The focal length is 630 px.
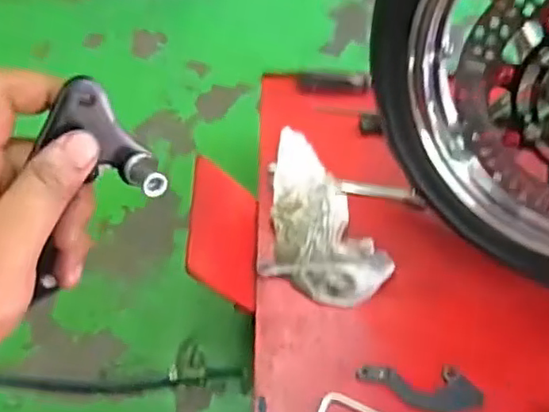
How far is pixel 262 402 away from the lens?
0.68 m

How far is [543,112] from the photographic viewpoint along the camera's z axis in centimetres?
57.6

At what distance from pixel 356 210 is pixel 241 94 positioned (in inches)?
16.63

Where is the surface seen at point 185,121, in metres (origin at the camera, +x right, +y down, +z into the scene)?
(-0.150, -0.141, 1.071)

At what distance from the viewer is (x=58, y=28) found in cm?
121.9

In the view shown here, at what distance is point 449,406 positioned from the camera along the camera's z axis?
67.2cm

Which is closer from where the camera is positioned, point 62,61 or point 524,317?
point 524,317

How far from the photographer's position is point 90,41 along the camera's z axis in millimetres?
1203

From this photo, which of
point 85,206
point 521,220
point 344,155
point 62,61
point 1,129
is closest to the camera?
point 1,129

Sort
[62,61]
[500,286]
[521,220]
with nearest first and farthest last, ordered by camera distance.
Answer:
1. [521,220]
2. [500,286]
3. [62,61]

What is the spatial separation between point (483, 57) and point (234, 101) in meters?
0.60

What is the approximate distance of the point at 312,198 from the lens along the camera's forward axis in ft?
2.63

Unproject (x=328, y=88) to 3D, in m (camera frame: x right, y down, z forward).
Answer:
(0.079, -0.169, 0.914)

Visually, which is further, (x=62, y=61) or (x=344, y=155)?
(x=62, y=61)

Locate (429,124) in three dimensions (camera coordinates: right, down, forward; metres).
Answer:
(0.163, -0.086, 0.663)

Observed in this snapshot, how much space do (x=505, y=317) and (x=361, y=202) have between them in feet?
0.71

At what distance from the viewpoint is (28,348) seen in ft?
2.79

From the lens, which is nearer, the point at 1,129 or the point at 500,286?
the point at 1,129

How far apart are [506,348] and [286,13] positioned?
2.616ft

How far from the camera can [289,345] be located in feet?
2.34

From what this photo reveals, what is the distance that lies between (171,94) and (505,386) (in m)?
0.71

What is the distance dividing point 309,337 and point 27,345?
1.284ft

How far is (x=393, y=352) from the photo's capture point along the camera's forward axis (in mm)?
709
